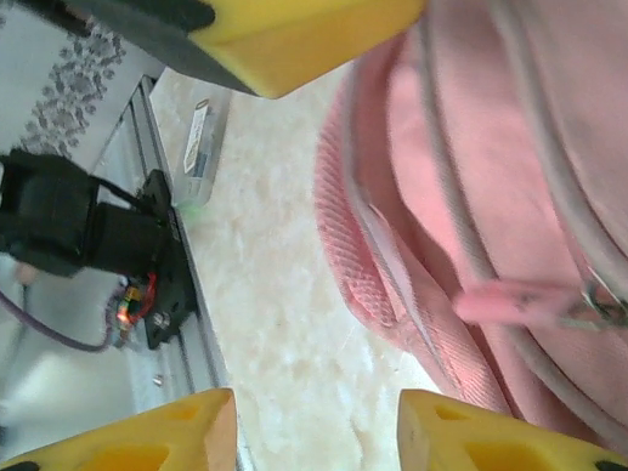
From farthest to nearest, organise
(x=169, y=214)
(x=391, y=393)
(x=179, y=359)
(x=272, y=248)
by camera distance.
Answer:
(x=169, y=214) → (x=179, y=359) → (x=272, y=248) → (x=391, y=393)

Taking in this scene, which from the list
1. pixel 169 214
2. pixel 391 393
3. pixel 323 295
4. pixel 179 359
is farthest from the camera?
pixel 169 214

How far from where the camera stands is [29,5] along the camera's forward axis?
103 mm

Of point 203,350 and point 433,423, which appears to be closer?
point 433,423

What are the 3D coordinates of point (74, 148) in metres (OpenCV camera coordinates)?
(-0.353, -0.128, 0.700)

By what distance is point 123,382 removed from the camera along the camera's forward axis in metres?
0.459

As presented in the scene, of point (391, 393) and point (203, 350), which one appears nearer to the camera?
point (391, 393)

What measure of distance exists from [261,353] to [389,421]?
0.110 m

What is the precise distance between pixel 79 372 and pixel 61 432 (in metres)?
0.072

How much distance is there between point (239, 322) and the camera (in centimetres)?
34.1

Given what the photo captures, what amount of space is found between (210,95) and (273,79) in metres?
0.401

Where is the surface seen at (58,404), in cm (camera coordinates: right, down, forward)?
(-31.2, 20.7, 58.0)

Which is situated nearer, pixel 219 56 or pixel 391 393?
pixel 219 56

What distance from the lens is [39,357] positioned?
69.4 centimetres

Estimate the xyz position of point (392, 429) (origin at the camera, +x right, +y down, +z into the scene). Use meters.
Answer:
(0.037, 0.092, 0.227)

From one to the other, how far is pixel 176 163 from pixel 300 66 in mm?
434

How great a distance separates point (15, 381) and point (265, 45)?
86.7 centimetres

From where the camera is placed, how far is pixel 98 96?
2.172ft

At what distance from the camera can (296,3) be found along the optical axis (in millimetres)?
75

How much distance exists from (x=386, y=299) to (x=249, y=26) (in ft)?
0.383

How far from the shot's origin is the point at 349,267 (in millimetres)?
185

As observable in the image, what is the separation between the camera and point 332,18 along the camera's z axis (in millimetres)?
77

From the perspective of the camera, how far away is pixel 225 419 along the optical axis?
8.2cm
